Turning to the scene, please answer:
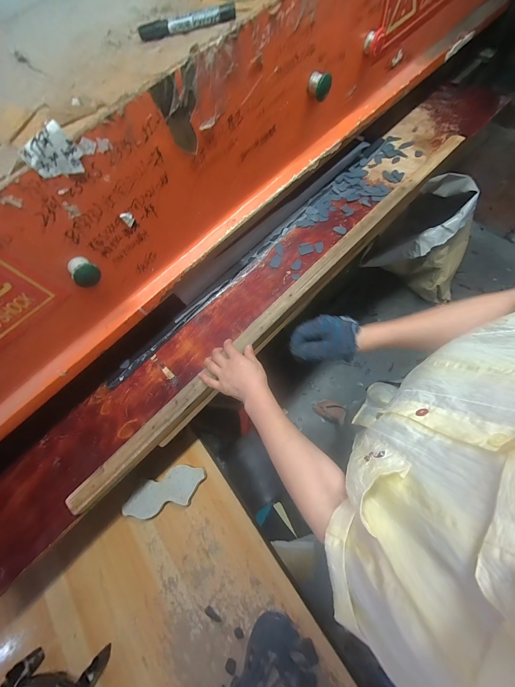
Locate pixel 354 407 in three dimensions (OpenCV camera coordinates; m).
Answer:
(0.467, 0.306, 1.268)

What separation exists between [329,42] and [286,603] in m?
1.00

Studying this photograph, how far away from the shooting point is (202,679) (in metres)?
0.49

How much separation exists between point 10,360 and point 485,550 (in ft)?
1.85

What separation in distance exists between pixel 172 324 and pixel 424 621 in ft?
1.78

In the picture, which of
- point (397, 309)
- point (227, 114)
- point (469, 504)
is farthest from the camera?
point (397, 309)

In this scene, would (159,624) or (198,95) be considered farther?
(159,624)

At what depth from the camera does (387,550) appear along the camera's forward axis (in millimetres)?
209

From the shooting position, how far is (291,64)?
40.7cm

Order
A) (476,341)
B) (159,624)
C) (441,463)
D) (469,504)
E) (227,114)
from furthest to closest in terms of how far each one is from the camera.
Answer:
(159,624) > (227,114) > (476,341) > (441,463) > (469,504)

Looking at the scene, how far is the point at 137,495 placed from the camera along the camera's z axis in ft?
1.97

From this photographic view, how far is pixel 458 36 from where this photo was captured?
623 mm

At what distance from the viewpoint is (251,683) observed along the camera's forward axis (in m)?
0.47

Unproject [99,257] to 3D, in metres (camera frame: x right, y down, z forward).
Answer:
(-0.234, -0.127, 0.391)

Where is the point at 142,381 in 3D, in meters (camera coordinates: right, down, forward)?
(-0.237, 0.078, 0.544)

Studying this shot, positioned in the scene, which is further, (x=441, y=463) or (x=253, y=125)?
(x=253, y=125)

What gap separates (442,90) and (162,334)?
3.217 feet

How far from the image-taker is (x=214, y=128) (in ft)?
1.27

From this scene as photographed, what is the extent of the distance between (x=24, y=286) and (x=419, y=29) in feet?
2.86

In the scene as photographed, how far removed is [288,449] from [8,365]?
43.2 centimetres

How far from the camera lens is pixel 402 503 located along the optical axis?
22.4 centimetres

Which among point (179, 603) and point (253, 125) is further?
point (179, 603)

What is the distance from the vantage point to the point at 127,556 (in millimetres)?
578
